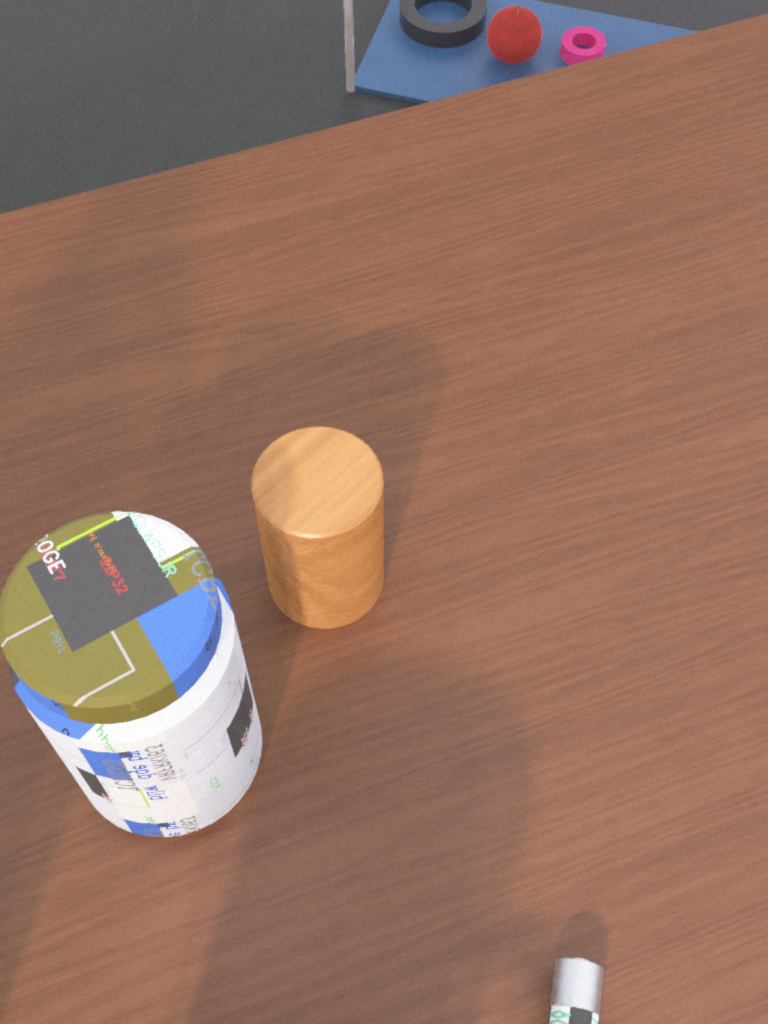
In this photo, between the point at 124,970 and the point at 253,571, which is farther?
the point at 253,571

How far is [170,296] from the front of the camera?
50.0 centimetres

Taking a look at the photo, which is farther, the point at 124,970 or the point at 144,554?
the point at 124,970

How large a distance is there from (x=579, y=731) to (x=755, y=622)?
0.076 m

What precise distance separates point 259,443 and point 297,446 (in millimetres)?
82

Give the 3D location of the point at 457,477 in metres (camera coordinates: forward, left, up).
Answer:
(0.455, -0.027, 0.013)

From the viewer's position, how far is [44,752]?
40.0 cm

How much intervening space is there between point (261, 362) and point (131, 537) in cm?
18.1

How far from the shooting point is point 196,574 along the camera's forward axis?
31.0 centimetres

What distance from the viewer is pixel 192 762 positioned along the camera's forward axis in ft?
1.101

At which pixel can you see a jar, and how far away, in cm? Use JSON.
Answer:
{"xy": [134, 670], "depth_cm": 29.6}

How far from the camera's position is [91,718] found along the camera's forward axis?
299 mm

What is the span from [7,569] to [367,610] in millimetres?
130

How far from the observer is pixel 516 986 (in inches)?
14.29

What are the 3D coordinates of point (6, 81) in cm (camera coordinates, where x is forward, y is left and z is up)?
(157.3, 48.8, 55.7)

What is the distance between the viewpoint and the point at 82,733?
12.10 inches

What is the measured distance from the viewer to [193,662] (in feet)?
0.984
